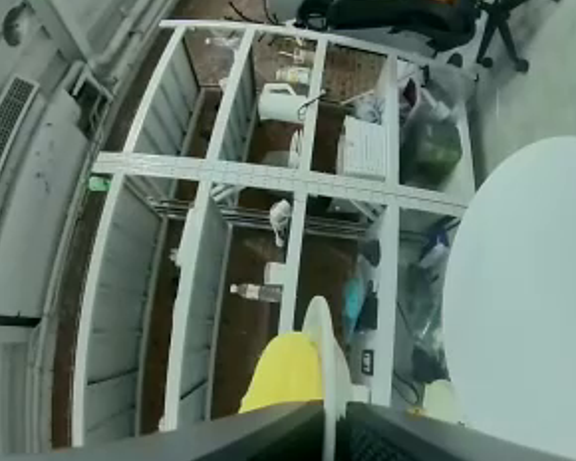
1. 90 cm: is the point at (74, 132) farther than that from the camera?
Yes.
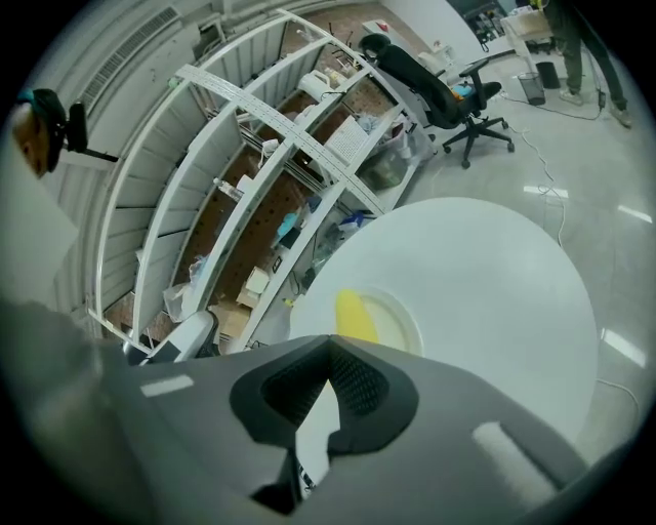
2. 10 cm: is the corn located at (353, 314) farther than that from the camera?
Yes.
